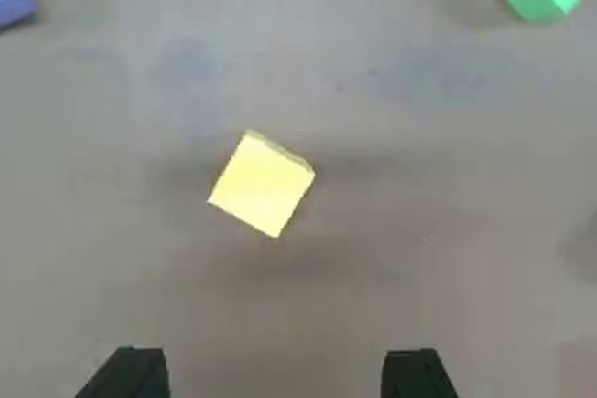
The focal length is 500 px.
grip width for the yellow cube (centimetres) = 6
